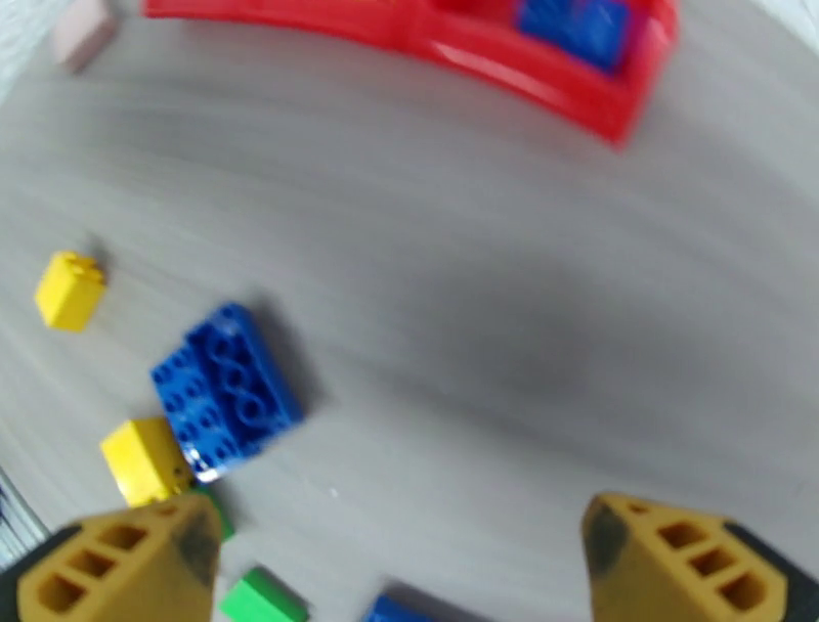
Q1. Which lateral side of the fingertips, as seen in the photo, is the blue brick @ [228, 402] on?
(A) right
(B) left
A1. B

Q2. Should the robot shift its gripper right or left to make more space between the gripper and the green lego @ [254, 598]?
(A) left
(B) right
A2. B

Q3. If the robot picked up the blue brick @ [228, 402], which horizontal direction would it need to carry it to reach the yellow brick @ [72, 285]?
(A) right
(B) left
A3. B

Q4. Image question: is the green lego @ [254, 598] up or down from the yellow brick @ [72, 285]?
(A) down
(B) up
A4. A

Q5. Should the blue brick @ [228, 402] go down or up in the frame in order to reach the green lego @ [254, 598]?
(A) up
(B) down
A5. B

